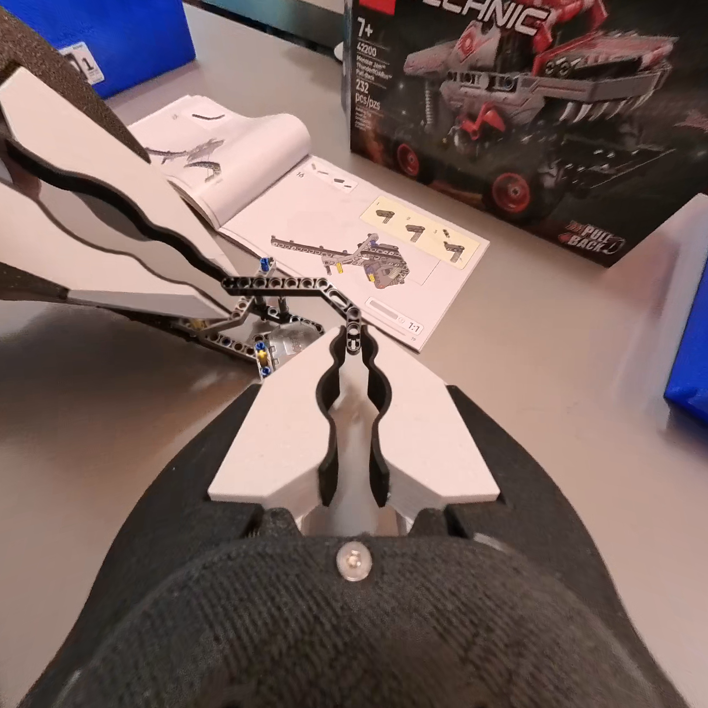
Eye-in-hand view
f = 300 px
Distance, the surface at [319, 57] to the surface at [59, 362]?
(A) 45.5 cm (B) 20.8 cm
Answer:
A
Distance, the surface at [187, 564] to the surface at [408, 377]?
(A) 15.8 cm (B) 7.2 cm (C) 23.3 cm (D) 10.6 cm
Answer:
B
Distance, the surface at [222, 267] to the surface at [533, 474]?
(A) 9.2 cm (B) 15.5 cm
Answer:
B
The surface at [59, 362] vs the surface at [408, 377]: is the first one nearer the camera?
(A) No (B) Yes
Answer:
A
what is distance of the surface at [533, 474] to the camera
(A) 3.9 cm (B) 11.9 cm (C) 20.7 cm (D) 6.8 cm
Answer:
D
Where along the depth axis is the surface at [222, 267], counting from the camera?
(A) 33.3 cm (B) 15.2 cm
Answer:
B
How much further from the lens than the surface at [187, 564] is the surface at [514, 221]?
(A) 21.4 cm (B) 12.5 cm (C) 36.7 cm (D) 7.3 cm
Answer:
A
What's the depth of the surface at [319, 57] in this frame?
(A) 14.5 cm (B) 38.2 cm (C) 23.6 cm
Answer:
B
